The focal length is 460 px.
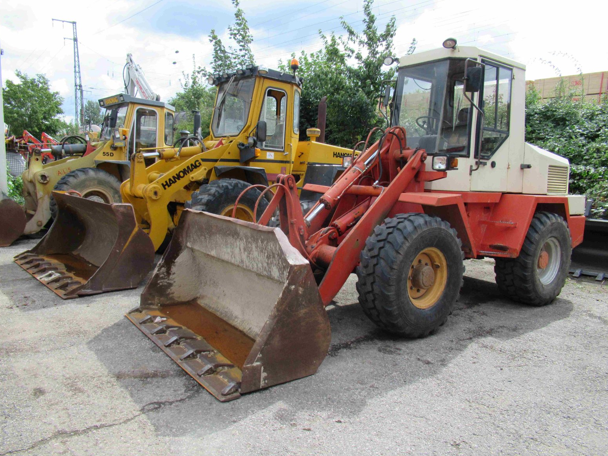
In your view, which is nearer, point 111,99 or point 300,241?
point 300,241

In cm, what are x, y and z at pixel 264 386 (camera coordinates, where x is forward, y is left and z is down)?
(303, 26, 104)

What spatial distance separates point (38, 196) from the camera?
841 cm

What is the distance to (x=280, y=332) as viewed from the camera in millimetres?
3007

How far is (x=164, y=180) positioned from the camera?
20.4 ft

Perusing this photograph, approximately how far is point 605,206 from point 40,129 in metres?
33.8

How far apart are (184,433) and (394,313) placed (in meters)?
1.91

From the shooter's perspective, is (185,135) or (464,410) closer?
(464,410)

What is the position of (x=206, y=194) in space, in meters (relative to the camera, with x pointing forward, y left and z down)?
(5.97, 1.26, -0.43)

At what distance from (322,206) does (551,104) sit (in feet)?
32.5

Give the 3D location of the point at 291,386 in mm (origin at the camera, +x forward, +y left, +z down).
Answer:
(3122, 83, 1071)

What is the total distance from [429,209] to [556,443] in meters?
2.37

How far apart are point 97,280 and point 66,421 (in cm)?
253

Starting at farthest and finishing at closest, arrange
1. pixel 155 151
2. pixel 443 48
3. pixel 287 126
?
pixel 155 151 > pixel 287 126 > pixel 443 48

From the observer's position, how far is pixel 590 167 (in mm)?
9161

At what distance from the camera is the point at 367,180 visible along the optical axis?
16.3 ft

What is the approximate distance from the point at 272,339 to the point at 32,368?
1810 mm

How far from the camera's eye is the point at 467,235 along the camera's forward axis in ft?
14.9

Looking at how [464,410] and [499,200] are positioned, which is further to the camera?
[499,200]

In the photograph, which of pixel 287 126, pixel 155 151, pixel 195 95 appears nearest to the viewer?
pixel 287 126

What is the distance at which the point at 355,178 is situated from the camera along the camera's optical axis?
452 centimetres

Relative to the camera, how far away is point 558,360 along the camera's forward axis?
383 cm

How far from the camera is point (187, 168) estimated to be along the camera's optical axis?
644 cm
